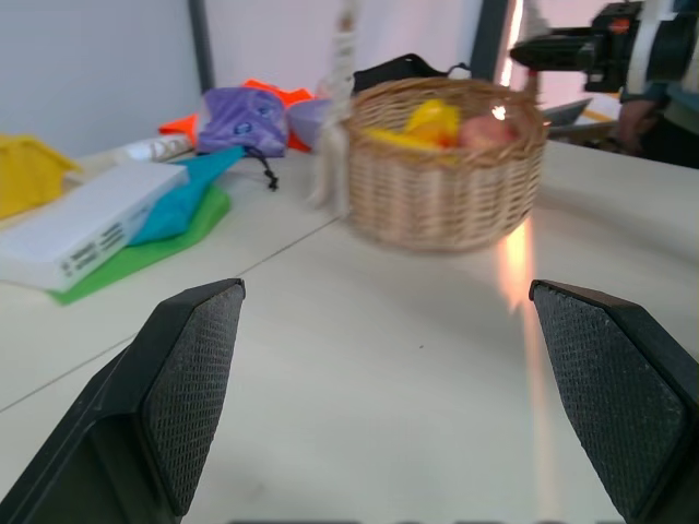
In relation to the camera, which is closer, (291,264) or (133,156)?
(291,264)

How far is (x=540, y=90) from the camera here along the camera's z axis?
1.372ft

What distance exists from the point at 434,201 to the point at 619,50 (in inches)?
7.00

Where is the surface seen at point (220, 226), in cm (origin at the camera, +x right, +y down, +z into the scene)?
(-13.1, -3.8, 44.0)

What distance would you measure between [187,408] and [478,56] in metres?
1.003

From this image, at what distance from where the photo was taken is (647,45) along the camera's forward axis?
1.008 feet

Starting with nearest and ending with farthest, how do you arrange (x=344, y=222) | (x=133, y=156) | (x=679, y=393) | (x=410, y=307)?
(x=679, y=393), (x=410, y=307), (x=344, y=222), (x=133, y=156)

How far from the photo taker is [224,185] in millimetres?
529

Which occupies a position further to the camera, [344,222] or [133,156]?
[133,156]

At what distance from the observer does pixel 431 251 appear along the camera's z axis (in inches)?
15.69

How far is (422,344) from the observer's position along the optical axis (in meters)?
0.295

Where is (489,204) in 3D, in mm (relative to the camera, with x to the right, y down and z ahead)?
(120, -50, 369)

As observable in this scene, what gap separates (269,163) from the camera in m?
0.604

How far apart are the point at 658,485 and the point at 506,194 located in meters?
0.335

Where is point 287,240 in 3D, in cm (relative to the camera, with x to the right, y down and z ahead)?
(-5.8, -2.2, 41.3)

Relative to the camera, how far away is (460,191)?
1.167ft

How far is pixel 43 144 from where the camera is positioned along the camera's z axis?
1.559ft

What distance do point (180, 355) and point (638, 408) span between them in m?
0.073

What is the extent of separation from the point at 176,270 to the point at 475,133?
310 mm

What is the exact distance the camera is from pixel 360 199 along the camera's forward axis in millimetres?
402

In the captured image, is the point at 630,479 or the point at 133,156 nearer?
the point at 630,479

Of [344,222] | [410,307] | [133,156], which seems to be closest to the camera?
[410,307]

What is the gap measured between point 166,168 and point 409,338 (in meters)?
0.345
